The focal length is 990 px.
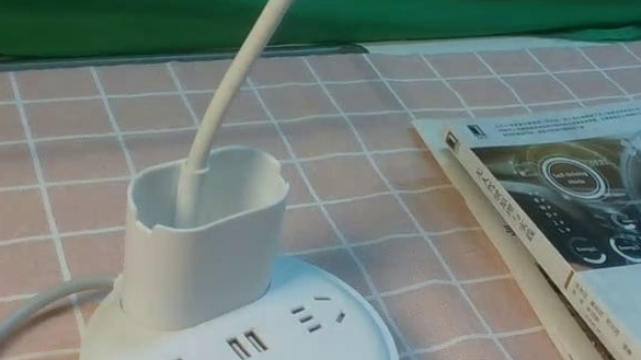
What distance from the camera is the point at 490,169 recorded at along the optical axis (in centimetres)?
54.4

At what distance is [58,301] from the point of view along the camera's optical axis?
47.7 cm

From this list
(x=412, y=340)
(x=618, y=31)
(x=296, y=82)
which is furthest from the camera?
(x=618, y=31)

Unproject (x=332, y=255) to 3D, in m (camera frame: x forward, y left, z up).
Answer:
(0.530, -0.007, -0.040)

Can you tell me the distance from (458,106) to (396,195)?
11.8 centimetres

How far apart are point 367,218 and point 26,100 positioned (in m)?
0.22

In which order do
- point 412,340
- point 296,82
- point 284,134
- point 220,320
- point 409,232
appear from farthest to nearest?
point 296,82
point 284,134
point 409,232
point 412,340
point 220,320

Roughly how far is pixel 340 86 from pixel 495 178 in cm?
16.9

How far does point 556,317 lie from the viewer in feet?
1.62

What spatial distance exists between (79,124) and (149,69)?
0.08 meters

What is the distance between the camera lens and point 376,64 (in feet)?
2.31

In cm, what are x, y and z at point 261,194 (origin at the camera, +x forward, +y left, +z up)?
(44.2, 2.6, -0.6)

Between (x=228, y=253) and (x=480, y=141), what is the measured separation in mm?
206

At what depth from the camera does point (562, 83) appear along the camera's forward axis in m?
0.72

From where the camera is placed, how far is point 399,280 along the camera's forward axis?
52.1 cm

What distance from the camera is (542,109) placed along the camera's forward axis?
2.240ft

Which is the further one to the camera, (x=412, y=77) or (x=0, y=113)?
(x=412, y=77)

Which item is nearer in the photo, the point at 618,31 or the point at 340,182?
the point at 340,182

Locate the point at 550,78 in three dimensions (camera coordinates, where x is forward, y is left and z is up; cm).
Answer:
(72.6, -17.2, 7.6)

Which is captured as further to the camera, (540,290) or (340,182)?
(340,182)

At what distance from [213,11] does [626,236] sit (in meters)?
0.31

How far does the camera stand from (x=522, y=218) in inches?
20.09

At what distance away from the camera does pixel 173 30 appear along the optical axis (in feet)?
2.16
